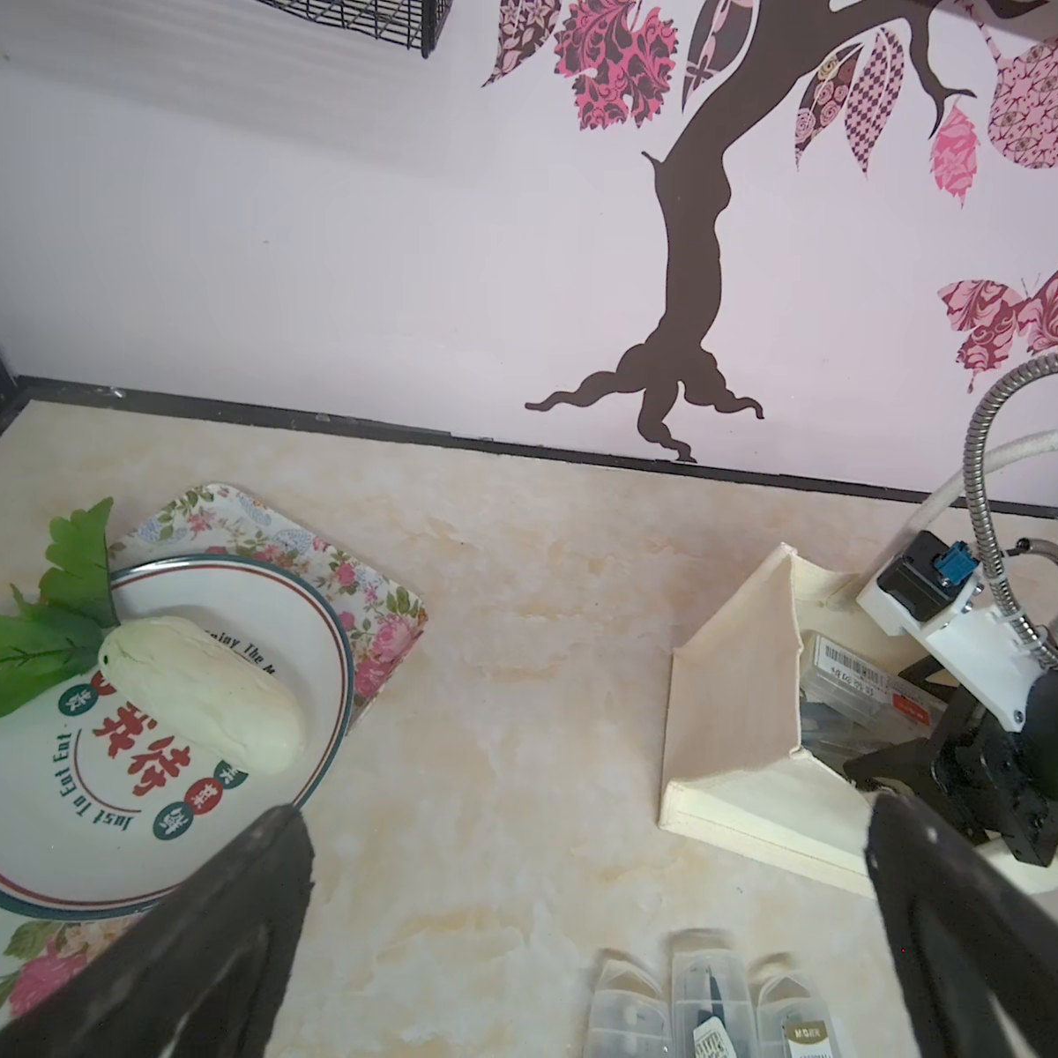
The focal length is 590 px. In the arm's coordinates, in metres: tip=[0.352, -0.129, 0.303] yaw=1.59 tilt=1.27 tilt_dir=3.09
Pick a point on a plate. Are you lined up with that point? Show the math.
Plate: at (78, 809)
Going straight down, the gripper lands at: (453, 1053)
Gap right in the image ≈ -0.209 m
Gap up in the image ≈ 0.085 m
Image right, in the arm's axes = (cos(yaw), sin(yaw)) = (cos(1.59), sin(1.59)) = (-0.019, 1.000)
Image up, in the arm's axes = (-sin(yaw), cos(yaw)) = (-1.000, -0.019)
Move = gap right * image right + gap up * image up = -0.209 * (-0.019, 1.000) + 0.085 * (-1.000, -0.019) = (-0.081, -0.211) m
Target = tip + move = (0.352, -0.129) + (-0.081, -0.211) = (0.271, -0.340) m
Distance to move = sqrt((-0.081)^2 + (-0.211)^2) = 0.226 m
Lined up (within 0.02 m)? 0.226 >= 0.02, so no
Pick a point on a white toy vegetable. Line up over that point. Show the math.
White toy vegetable: at (173, 670)
Going straight down, the gripper lands at: (453, 1053)
Gap right in the image ≈ -0.176 m
Gap up in the image ≈ 0.139 m
Image right, in the arm's axes = (cos(yaw), sin(yaw)) = (cos(1.59), sin(1.59)) = (-0.019, 1.000)
Image up, in the arm's axes = (-sin(yaw), cos(yaw)) = (-1.000, -0.019)
Move = gap right * image right + gap up * image up = -0.176 * (-0.019, 1.000) + 0.139 * (-1.000, -0.019) = (-0.136, -0.179) m
Target = tip + move = (0.352, -0.129) + (-0.136, -0.179) = (0.216, -0.308) m
Distance to move = sqrt((-0.136)^2 + (-0.179)^2) = 0.225 m
Lined up before moving (within 0.02 m)? 0.225 >= 0.02, so no
